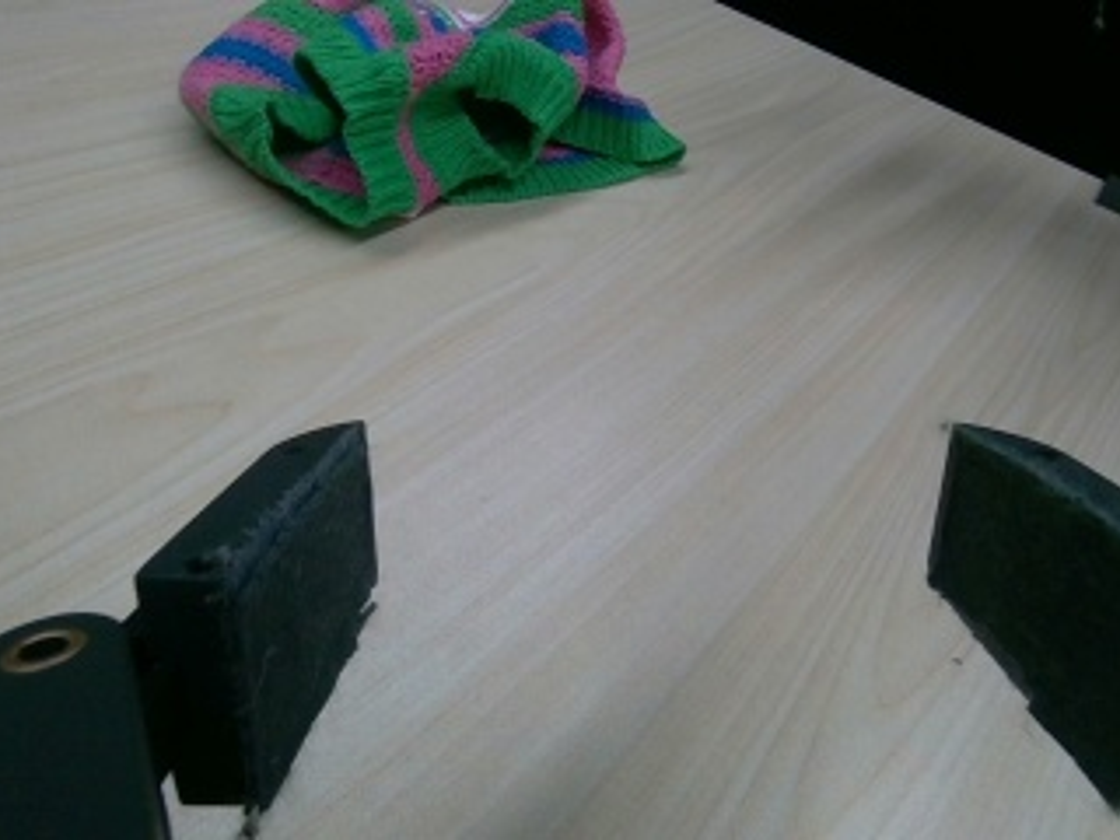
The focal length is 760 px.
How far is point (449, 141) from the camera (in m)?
0.267
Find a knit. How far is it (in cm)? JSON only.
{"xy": [393, 106], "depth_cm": 24.9}
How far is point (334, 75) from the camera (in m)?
0.241
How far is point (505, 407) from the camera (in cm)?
21.7
